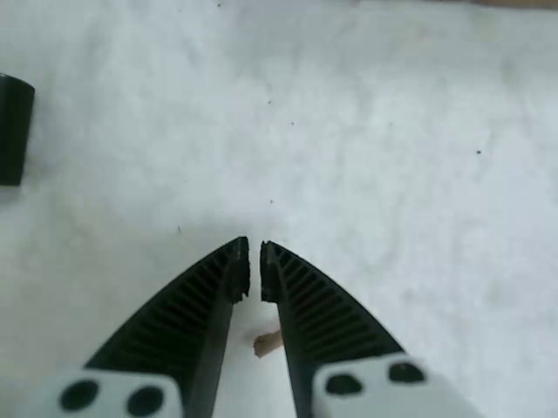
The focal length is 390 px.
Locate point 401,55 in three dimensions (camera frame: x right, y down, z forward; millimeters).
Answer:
(53, -70, 180)

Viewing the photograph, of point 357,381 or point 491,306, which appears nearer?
point 357,381

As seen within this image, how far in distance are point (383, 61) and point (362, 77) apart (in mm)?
12

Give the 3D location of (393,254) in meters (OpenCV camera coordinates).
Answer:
(0.048, 0.020, 0.176)

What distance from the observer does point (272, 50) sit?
0.575 feet

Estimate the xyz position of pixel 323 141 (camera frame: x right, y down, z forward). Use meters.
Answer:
(0.017, -0.030, 0.175)

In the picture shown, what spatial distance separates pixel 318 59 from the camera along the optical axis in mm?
177

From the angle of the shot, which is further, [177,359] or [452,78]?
[452,78]

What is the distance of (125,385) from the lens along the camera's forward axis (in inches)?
3.01

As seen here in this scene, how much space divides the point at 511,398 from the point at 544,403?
1.7cm

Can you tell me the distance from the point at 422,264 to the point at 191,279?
0.358 feet

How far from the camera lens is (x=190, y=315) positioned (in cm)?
9.9

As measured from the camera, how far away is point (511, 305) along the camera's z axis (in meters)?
0.179

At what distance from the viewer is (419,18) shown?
0.181 m

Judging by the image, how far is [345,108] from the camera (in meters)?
0.177

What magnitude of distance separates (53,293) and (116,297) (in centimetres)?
2.6

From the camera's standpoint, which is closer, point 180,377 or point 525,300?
point 180,377

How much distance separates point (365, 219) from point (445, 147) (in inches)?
1.95

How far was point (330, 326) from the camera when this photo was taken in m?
0.098

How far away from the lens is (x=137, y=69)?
0.561ft

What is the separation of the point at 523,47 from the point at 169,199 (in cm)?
17.7
